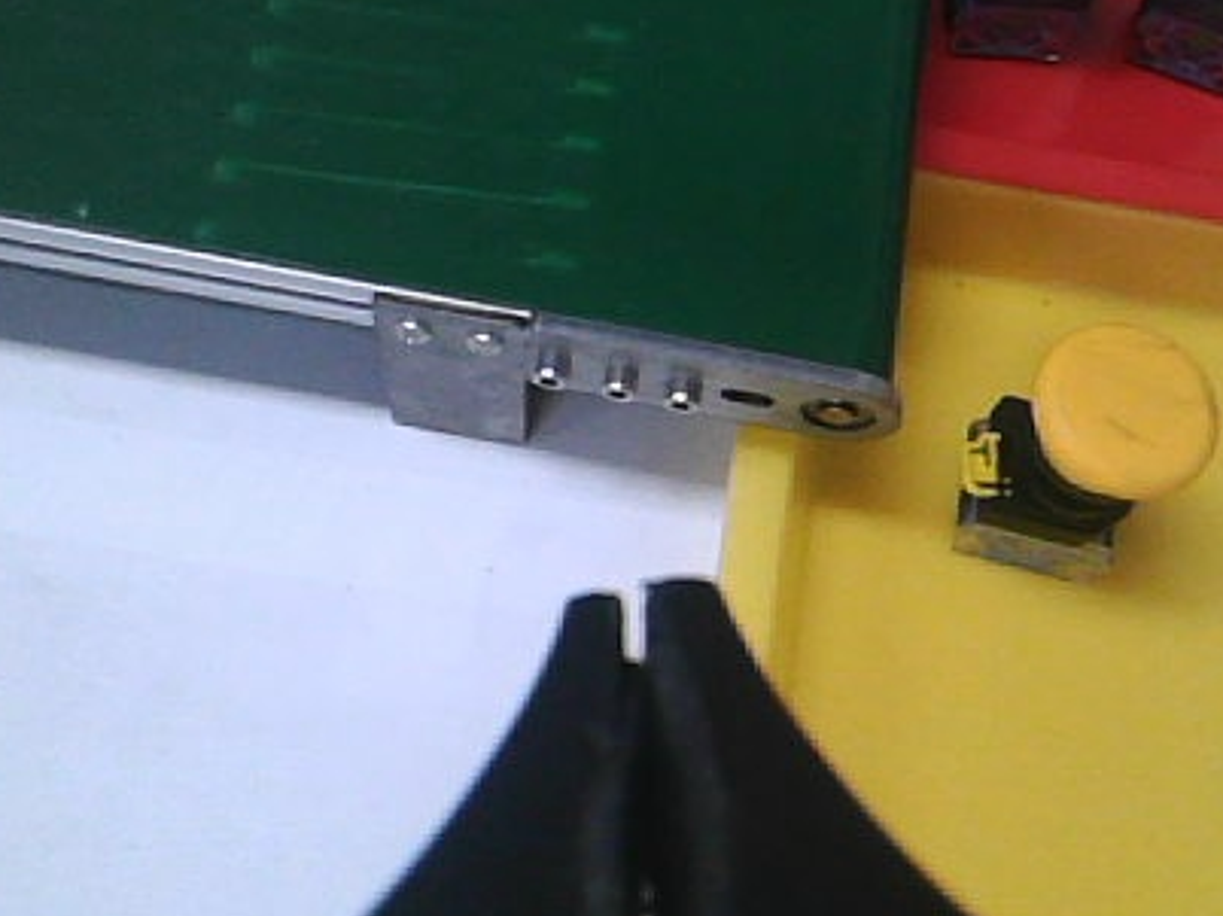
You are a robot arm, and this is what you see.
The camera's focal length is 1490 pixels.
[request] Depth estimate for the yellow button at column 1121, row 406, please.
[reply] 30.8 centimetres
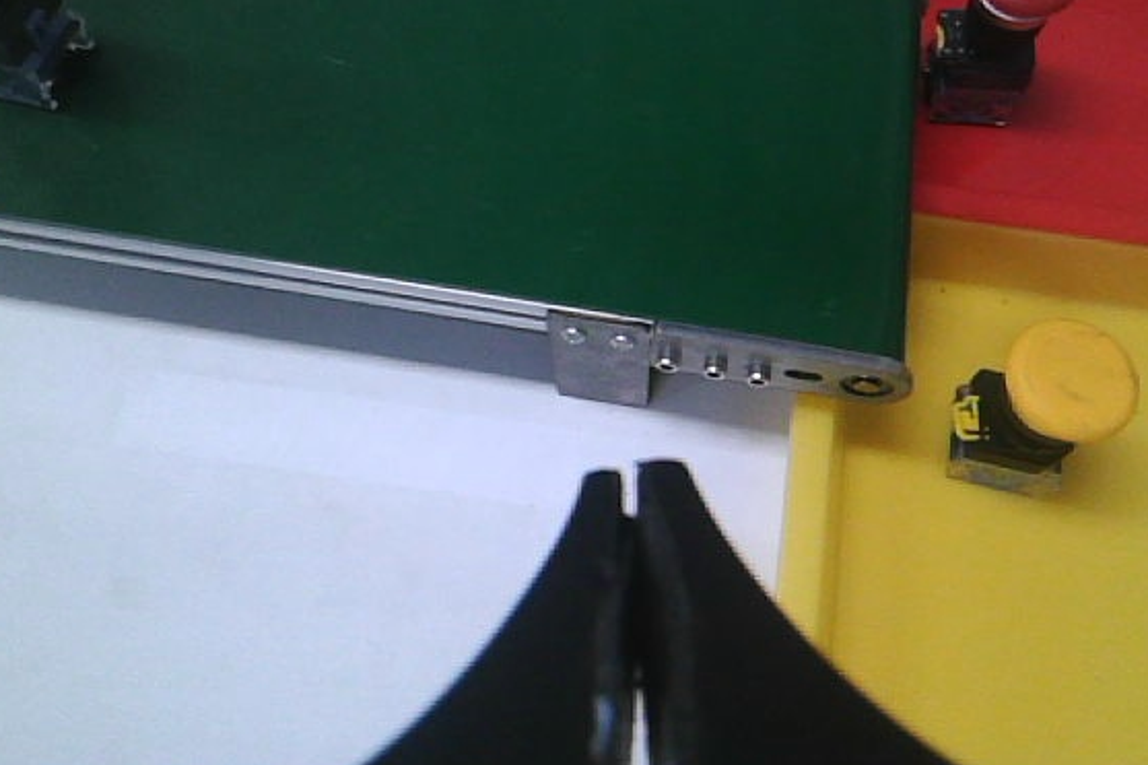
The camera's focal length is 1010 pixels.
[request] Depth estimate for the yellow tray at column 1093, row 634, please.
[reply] 33.5 centimetres
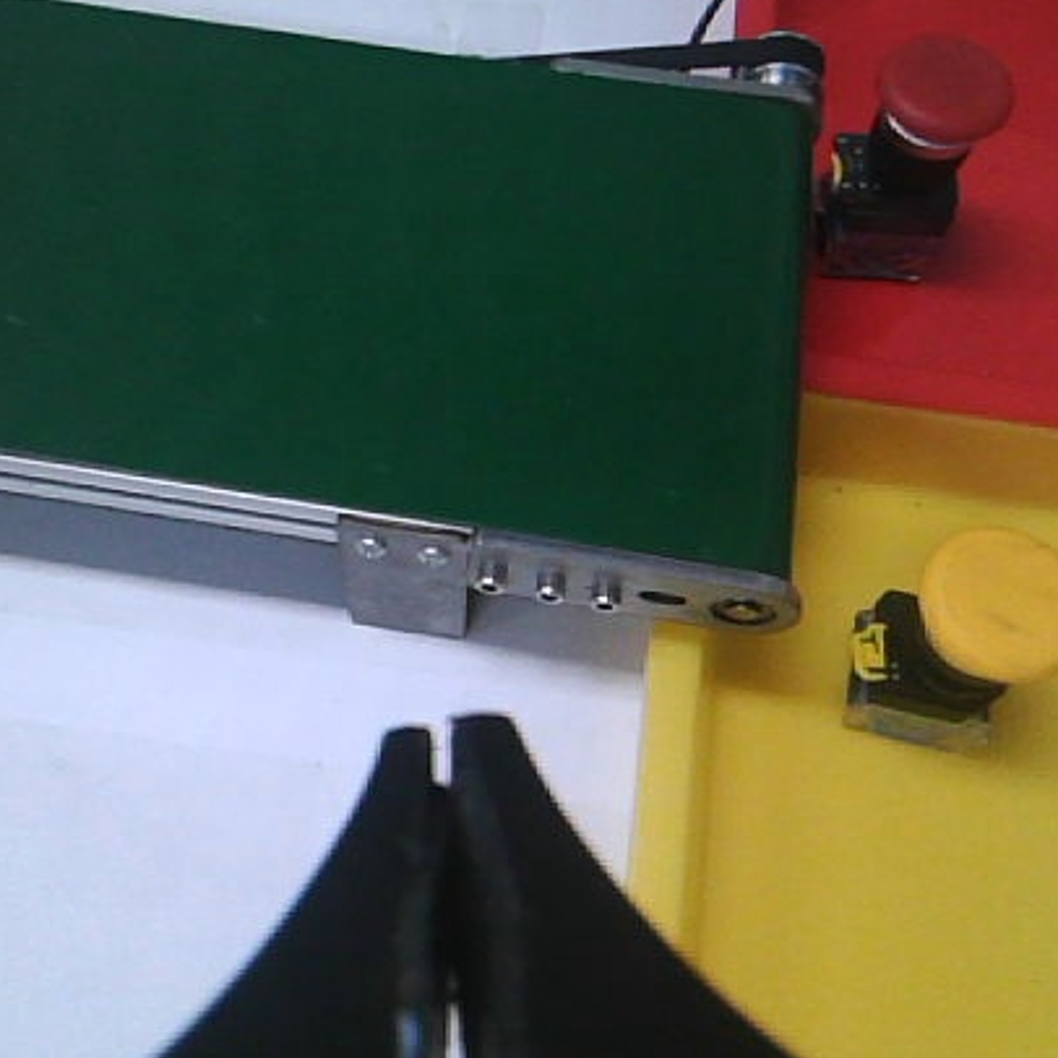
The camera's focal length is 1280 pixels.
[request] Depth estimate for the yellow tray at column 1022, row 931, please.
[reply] 33.4 centimetres
